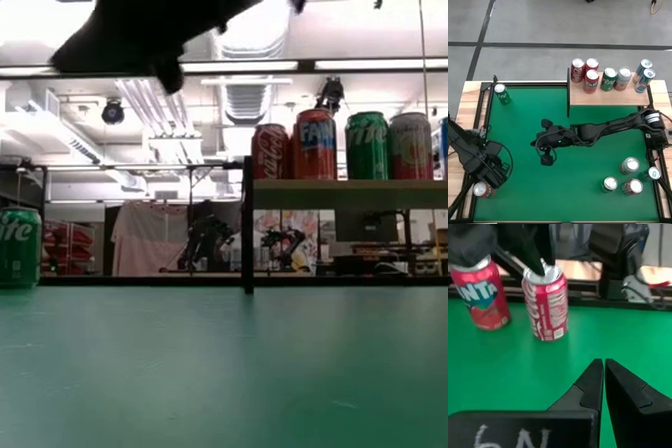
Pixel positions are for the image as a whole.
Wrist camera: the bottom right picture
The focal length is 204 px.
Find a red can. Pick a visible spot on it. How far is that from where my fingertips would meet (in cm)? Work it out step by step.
Where the fingertips would meet: at (608, 368), depth ≈ 10.9 cm
Red can: at (482, 294), depth ≈ 29.9 cm
Ahead = object depth - fingertip depth = 29.9 - 10.9 = 19.0 cm
Right of the fingertips ≈ -16.7 cm
Down from the fingertips ≈ -7.8 cm
Straight-line distance = √(ahead² + right² + down²) = √(19.0² + (-16.7)² + (-7.8)²) = 26.5 cm
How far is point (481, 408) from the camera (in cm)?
27.1
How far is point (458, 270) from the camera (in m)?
0.275
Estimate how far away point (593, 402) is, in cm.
6.2
